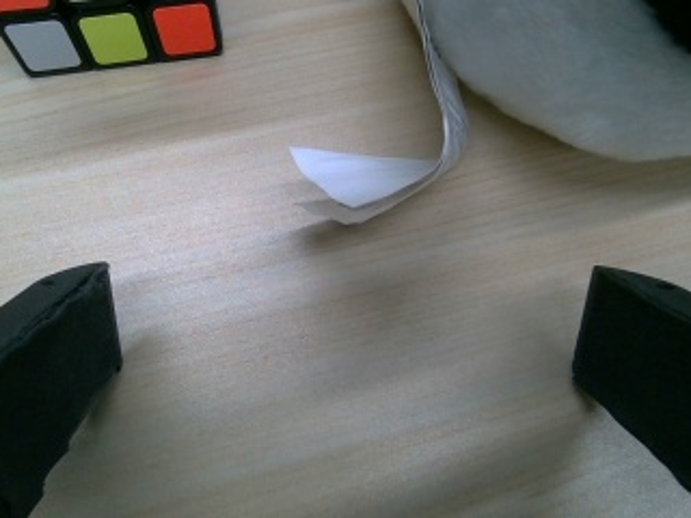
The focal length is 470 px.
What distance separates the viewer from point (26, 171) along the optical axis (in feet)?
0.366

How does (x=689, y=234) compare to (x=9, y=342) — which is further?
(x=689, y=234)

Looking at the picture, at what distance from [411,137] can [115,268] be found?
0.081 m

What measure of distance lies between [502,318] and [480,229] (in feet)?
0.072

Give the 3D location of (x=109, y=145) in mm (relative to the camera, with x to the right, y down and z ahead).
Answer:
(-62, -30, 117)

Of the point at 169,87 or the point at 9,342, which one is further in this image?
the point at 169,87

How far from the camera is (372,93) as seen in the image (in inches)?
5.14

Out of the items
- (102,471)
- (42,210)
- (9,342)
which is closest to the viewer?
(9,342)

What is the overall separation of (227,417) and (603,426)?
74mm

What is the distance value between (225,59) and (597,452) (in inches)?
5.20

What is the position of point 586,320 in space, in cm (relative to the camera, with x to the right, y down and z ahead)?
(4.2, 1.1, 8.7)

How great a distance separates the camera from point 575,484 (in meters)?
0.092

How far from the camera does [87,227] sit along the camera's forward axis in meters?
0.106

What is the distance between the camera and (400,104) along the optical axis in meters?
0.130

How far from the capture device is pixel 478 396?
0.097 metres

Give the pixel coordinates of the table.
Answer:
(279, 430)

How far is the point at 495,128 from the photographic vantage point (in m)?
0.129

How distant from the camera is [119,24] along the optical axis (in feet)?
0.382
